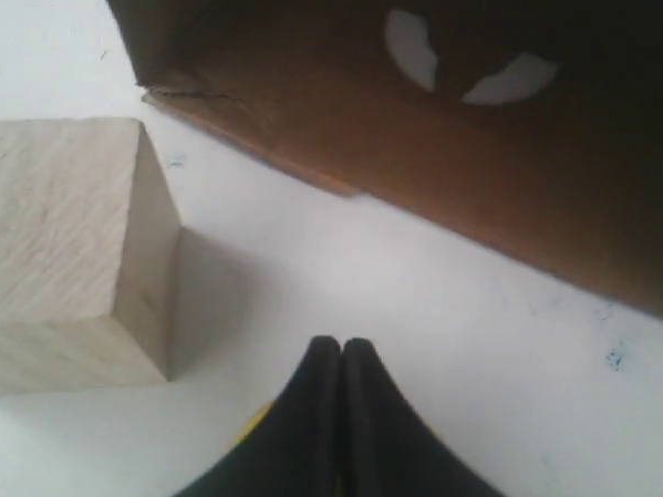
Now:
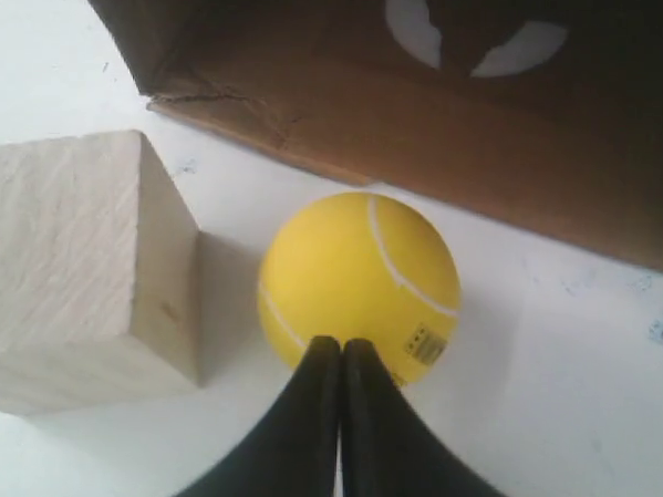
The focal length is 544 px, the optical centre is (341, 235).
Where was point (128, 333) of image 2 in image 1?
[111, 316]
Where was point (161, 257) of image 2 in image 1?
[146, 246]
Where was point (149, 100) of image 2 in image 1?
[145, 91]
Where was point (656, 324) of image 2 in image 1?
[613, 353]
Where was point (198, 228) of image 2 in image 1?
[182, 223]
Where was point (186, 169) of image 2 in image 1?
[175, 164]
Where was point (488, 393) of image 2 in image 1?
[452, 407]
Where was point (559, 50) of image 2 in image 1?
[546, 86]
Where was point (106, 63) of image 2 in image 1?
[105, 51]
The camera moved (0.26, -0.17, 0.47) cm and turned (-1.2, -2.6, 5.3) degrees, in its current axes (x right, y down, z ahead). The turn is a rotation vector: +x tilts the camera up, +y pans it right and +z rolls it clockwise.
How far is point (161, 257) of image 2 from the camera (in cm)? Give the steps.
Same point in image 1: (146, 246)
Lens distortion: small
With the camera's turn undone = (146, 246) rotated by (1.2, 2.6, -5.3) degrees = (175, 251)
Parallax in x = 175 - 161 = 14 px
Pixels from centre = 175 - 341 = -166 px
Depth = (focal length · move right - pixels from centre · move ahead) / parallax = (544 · 0.26 - (-166) · 0.47) / 14 = (141.44 - (-78.02)) / 14 = 219.46 / 14 = 15.7 cm
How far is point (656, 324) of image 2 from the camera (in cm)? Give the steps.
Same point in image 1: (613, 353)
Lens distortion: small
With the camera's turn undone = (613, 353) rotated by (1.2, 2.6, -5.3) degrees = (653, 317)
Parallax in y = 317 - 324 = -7 px, too small to triangulate
Depth ≈ 18.7 cm
